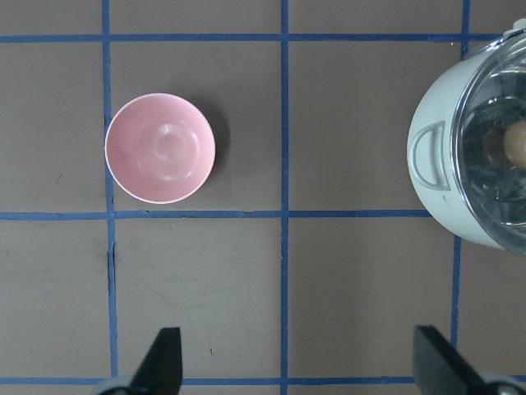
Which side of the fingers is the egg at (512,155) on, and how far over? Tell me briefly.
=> Looks like 28.9 centimetres to the right.
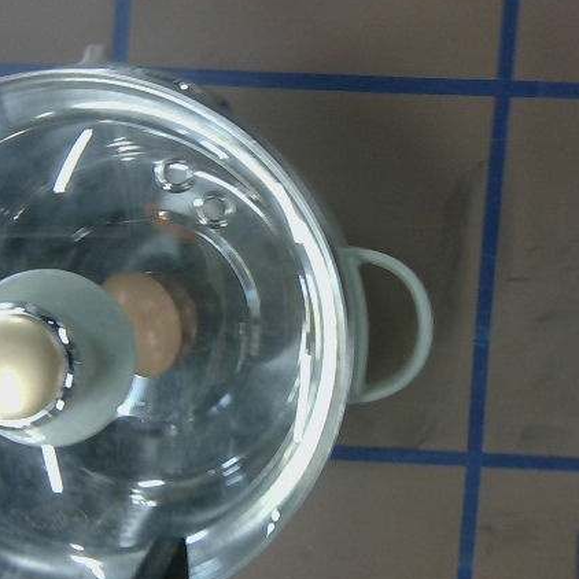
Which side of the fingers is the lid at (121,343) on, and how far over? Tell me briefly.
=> Looks like 9.4 centimetres to the left.
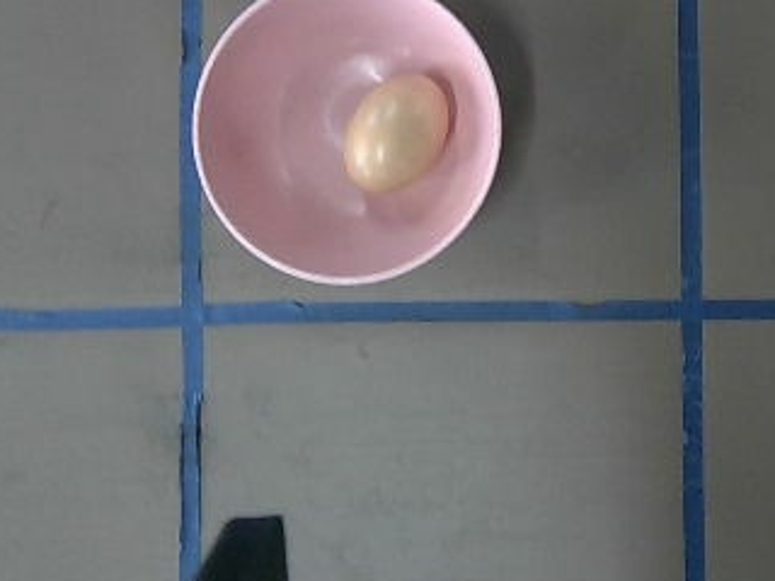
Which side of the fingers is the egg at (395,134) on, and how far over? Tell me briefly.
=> Looks like 7.1 centimetres to the left.
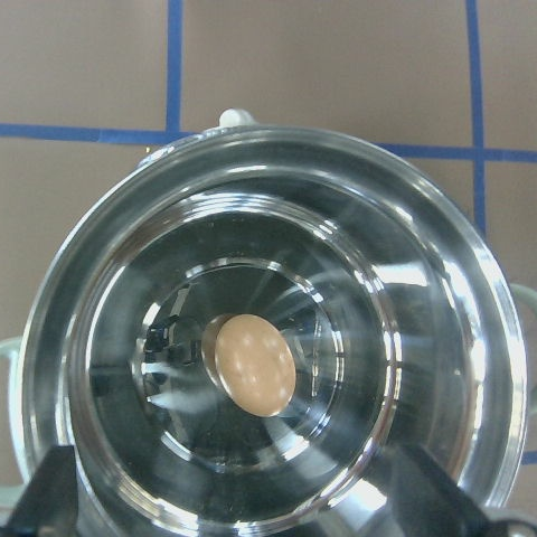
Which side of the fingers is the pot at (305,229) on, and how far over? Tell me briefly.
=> Looks like 5.6 centimetres to the right.
